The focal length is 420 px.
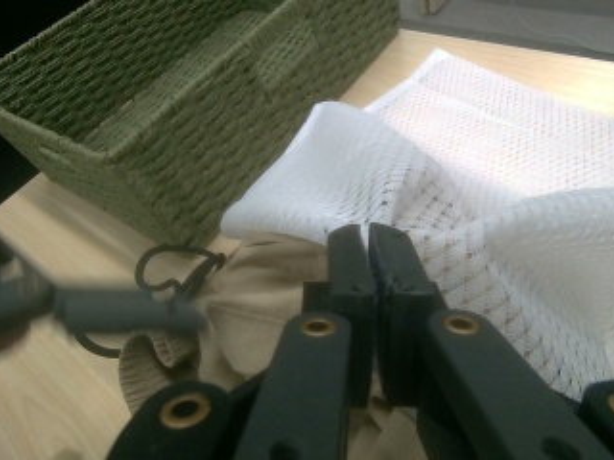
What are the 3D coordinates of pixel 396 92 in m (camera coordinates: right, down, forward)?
(0.092, -0.141, 0.424)

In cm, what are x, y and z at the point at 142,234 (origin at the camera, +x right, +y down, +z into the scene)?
(-15.2, 0.4, 39.5)

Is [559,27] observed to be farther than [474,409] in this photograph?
Yes

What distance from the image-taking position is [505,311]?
0.135 m

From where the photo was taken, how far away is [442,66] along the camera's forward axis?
43.2 centimetres

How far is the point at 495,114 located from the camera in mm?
375

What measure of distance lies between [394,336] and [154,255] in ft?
1.099

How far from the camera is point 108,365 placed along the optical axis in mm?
324

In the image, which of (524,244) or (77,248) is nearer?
(524,244)

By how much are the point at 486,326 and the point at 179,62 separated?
58.1 centimetres

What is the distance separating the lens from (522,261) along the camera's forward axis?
148mm

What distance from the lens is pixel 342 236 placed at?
0.347ft

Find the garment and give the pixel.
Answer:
(254,288)

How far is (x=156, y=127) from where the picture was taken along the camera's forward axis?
0.292 metres

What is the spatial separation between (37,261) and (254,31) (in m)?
0.297

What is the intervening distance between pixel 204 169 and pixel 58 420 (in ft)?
0.699

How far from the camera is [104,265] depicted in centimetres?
38.5

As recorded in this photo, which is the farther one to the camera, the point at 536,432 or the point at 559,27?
the point at 559,27
